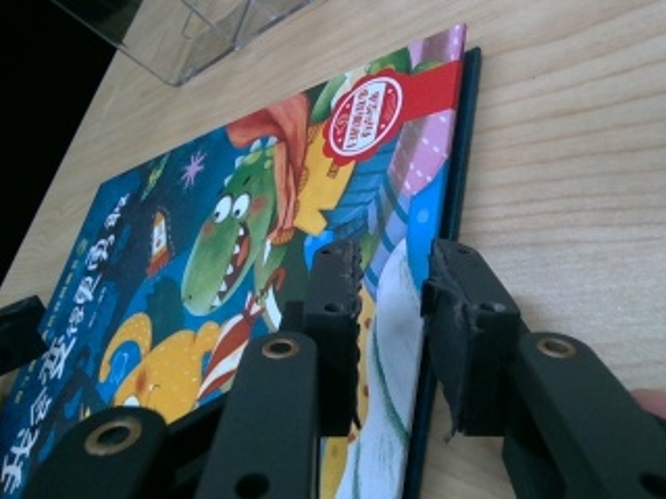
Between pixel <265, 267> and pixel <662, 196>, the nearer to the camera turns out to be pixel <662, 196>.
Taking depth into account, pixel <398, 186> and pixel <209, 385> are 9.6 cm apart.
The camera's distance to pixel <388, 32> comes out to 18.6 cm.
Comparing pixel <444, 360> with pixel <209, 385>, the nearer to the camera is pixel <444, 360>.
Pixel <662, 196> and pixel <388, 32> are 13.2 cm apart.
Looking through the camera, pixel <354, 219> is about 14.3 cm away.
